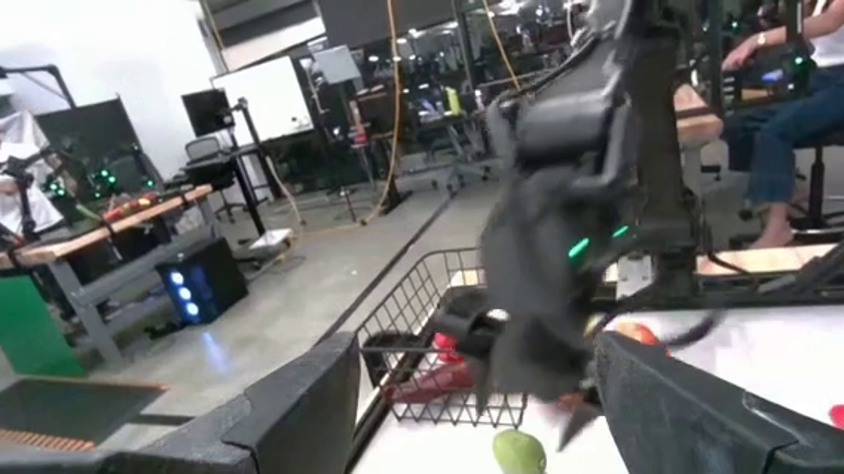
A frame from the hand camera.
Q: Compute the depth of the lime in camera coordinates. I need it in mm.
A: 471
Q: Before grasping the lime, does the gripper need to go left? Return a boolean.
A: false
Q: camera image wise should i go up or down to be aiming at the lime
A: down
